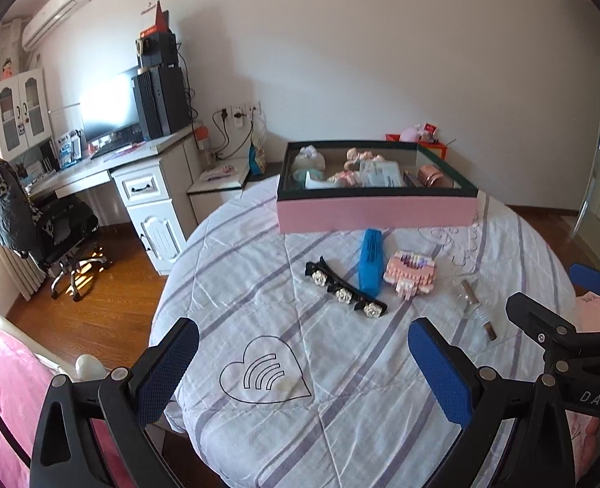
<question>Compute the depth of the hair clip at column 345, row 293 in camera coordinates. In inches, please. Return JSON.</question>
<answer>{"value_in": 8.9}</answer>
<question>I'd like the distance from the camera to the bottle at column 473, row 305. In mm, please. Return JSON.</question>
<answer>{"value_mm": 196}</answer>
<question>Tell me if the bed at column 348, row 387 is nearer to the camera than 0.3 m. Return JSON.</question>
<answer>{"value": true}</answer>
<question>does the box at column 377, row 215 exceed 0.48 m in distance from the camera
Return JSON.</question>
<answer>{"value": false}</answer>
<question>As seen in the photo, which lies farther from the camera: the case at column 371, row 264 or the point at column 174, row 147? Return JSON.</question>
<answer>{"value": "point at column 174, row 147"}</answer>
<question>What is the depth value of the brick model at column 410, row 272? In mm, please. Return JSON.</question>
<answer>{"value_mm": 224}</answer>
